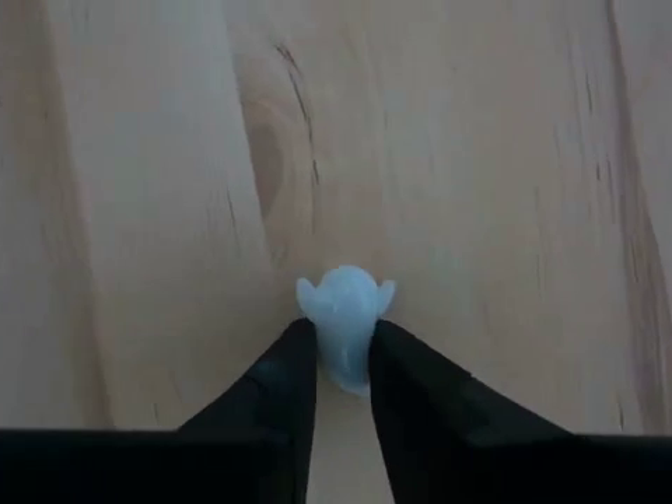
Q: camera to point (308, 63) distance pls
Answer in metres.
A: 0.105 m
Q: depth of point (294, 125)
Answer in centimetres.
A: 10.5 cm
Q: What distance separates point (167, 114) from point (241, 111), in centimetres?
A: 1.7 cm
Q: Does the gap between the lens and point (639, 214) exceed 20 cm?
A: no
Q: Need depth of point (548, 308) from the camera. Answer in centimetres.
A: 11.4 cm
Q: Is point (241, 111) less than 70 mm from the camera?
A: no
